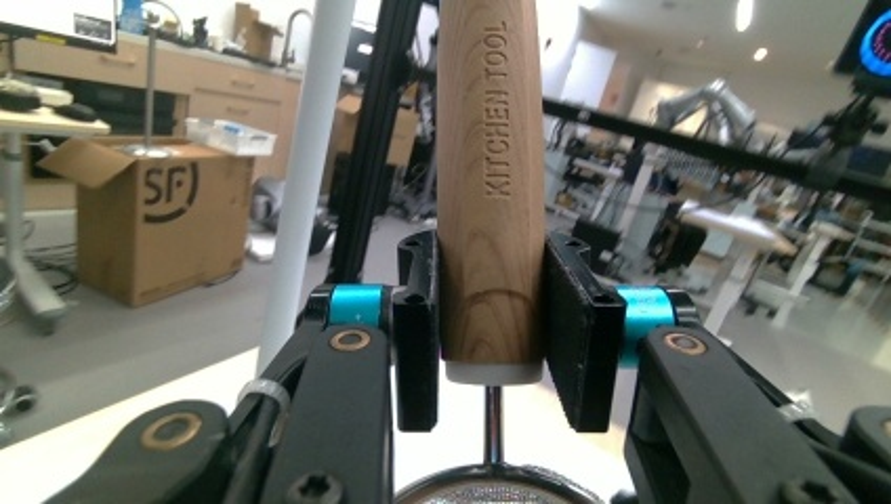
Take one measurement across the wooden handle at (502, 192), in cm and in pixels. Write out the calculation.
Actual span ≈ 2.0 cm
Edges: (438, 192), (541, 192)
Span in the image = 541 - 438 = 103 px
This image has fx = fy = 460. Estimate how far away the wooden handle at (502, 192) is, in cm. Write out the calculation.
Depth = focal length · actual span / span in the image = 460 · 2.0 / 103 = 8.9 cm
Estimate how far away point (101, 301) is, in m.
1.539
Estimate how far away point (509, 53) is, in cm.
9.1
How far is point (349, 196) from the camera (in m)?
1.556
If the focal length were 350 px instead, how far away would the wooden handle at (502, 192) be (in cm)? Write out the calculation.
Depth = focal length · actual span / span in the image = 350 · 2.0 / 103 = 6.8 cm
